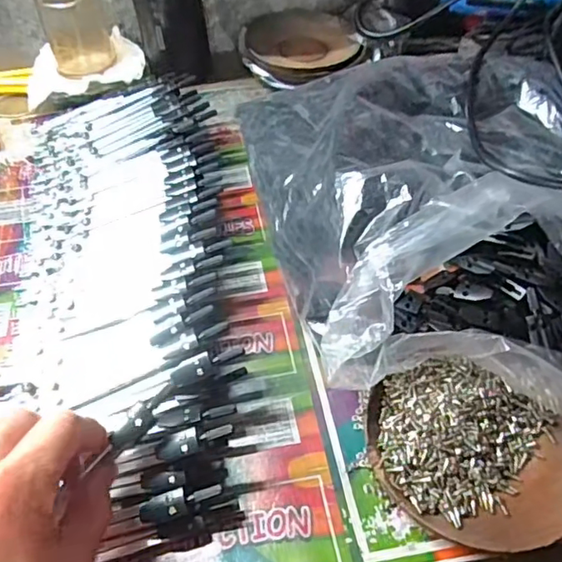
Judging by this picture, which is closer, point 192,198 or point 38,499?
point 38,499

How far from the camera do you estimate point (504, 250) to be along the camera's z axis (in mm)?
369

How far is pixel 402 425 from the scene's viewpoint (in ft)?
0.97

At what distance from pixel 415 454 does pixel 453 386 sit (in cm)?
4.5

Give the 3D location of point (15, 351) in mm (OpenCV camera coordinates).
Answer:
(-169, 45, 353)

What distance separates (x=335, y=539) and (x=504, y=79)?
361 millimetres

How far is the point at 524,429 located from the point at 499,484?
0.115ft

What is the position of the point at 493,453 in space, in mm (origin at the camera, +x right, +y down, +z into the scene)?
(111, 90, 290)

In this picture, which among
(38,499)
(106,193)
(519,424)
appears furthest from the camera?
(106,193)

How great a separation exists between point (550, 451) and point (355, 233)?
15.4 cm

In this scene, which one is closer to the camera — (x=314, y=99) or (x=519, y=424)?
(x=519, y=424)

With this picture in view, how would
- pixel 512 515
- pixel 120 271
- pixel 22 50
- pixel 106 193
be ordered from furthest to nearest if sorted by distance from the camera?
1. pixel 22 50
2. pixel 106 193
3. pixel 120 271
4. pixel 512 515

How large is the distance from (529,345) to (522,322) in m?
0.02

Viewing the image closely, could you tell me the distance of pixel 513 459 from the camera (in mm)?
291

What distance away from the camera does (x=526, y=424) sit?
0.30 metres

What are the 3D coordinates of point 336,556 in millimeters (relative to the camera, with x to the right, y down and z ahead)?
(27, 134, 269)

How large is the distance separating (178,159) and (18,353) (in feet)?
0.58

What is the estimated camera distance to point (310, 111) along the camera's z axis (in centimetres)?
42.9

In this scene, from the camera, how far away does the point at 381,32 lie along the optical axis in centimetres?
55.6

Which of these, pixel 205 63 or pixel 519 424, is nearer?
pixel 519 424

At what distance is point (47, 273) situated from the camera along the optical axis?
0.39m

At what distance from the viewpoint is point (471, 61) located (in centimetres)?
45.7

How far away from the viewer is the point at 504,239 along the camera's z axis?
0.37 meters
